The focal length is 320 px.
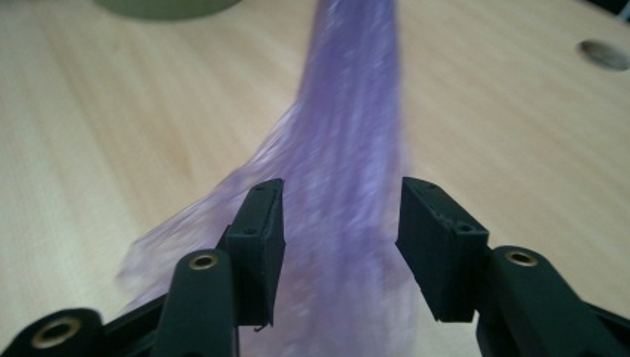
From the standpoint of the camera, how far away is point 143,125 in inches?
8.50

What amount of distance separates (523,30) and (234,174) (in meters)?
0.331

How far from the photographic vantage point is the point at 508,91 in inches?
10.75

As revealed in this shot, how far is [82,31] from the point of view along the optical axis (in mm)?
265

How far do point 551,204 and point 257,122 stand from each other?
205mm

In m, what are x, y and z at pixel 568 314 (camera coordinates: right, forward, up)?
(0.040, 0.050, -0.021)

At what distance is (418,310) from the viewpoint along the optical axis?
0.547ft

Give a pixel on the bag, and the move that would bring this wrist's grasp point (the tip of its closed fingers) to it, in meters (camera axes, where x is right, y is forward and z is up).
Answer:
(349,112), offset (0.018, 0.129, 0.056)

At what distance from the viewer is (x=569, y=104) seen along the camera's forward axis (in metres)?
0.271

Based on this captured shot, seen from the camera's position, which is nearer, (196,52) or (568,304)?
(568,304)

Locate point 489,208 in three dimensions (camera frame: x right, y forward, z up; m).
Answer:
(0.112, 0.205, -0.019)

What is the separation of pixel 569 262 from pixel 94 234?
0.271 m

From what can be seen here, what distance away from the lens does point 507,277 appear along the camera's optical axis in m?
0.059

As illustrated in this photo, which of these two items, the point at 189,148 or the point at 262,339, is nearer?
the point at 262,339

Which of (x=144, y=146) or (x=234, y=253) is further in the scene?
(x=144, y=146)

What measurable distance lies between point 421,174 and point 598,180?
129 mm

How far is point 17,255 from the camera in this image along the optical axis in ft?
0.538

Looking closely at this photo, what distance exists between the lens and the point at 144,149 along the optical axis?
0.206 m
